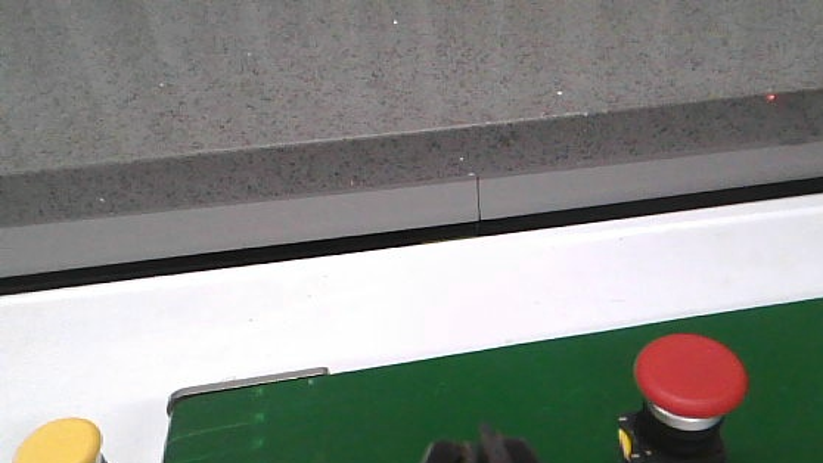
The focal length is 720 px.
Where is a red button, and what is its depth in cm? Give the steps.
Position in the image: (689, 375)
Edge pixels: (634, 376), (747, 376)
Size in pixels = 747 − 634 = 113 px
True size ≈ 4.0 cm
Distance = focal length × true size ÷ size in pixels = 720 × 4.0 ÷ 113 = 25.5 cm
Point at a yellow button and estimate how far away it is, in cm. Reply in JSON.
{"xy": [61, 450], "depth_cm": 33.2}
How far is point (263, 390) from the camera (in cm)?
36.0
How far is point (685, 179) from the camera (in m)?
0.556
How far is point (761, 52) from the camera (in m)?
0.549
